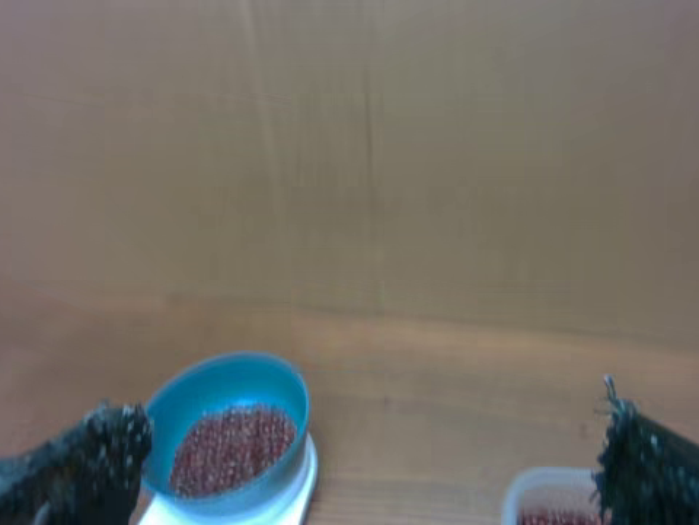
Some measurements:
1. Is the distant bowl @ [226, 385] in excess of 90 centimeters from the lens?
no
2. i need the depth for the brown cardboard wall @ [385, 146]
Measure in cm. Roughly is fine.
58 centimeters
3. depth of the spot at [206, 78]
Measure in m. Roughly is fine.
0.60 meters
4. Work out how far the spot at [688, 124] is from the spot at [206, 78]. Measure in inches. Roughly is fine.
22 inches
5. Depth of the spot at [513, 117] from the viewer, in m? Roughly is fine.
0.51 meters
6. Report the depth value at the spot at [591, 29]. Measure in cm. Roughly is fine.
45 centimeters
